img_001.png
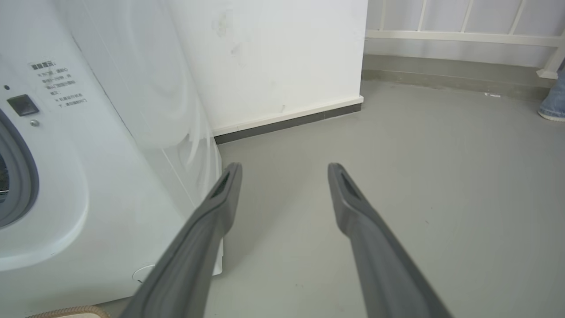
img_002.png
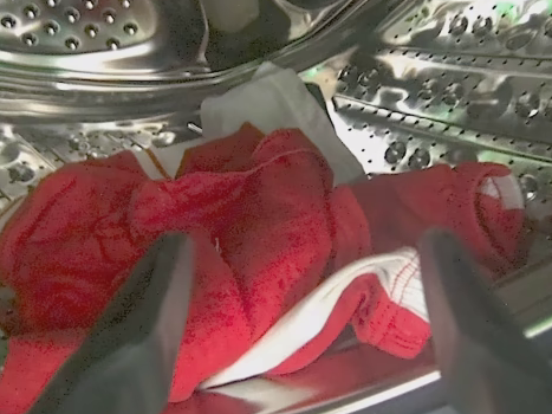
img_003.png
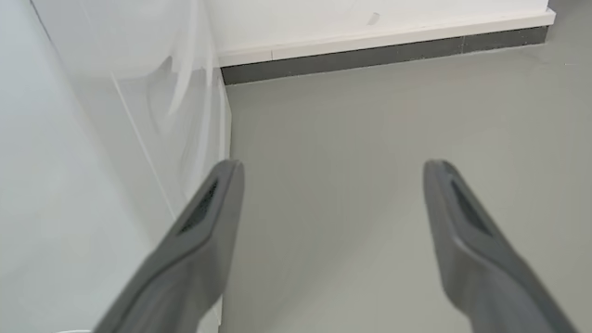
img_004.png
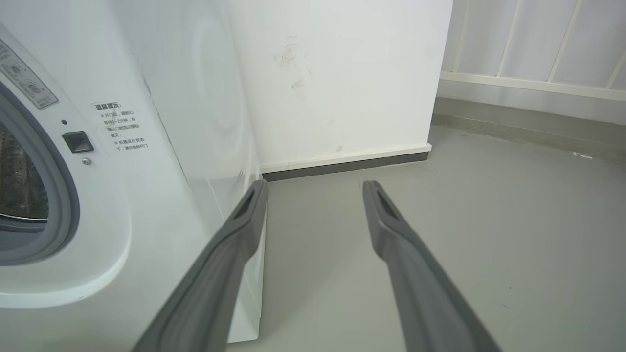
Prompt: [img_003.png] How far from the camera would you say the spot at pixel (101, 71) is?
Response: That's 31.0cm.

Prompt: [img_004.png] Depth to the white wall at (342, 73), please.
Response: Looks like 80.3cm.

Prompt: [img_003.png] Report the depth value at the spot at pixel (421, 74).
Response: It's 91.9cm away.

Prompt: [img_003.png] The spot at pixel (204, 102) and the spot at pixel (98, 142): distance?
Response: Best guess: 36.7cm.

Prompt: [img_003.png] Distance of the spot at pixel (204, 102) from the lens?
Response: It's 65.7cm away.

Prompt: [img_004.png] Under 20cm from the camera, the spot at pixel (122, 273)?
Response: no

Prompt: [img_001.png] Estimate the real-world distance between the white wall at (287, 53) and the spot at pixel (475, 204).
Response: Around 77.6cm.

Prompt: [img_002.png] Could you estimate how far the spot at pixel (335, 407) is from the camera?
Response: It's 19.8cm away.

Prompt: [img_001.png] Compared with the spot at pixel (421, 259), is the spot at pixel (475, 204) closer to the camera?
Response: no

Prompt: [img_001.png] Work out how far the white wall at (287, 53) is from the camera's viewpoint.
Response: 82.1cm or so.

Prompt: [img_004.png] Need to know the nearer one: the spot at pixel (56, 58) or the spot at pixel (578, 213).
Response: That's the spot at pixel (56, 58).

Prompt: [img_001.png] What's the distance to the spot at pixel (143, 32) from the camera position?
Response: Roughly 38.0cm.

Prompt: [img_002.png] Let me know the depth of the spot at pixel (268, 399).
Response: 20.5cm, roughly.

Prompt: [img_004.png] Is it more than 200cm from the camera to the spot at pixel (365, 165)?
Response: no

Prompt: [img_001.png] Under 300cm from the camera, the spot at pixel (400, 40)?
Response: yes

